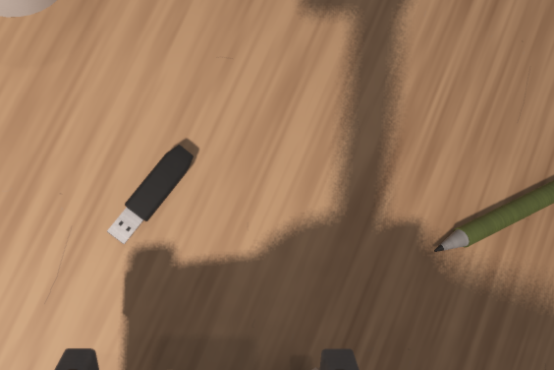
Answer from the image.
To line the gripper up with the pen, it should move 0.130 m to the right and 0.011 m up.
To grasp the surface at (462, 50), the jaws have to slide right.
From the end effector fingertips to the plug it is 0.069 m.
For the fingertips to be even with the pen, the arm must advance 0.081 m.
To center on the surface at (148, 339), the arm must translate left.
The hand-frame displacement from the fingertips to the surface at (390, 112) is 0.079 m to the right, 0.055 m up and 0.103 m forward.
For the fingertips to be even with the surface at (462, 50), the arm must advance 0.126 m.
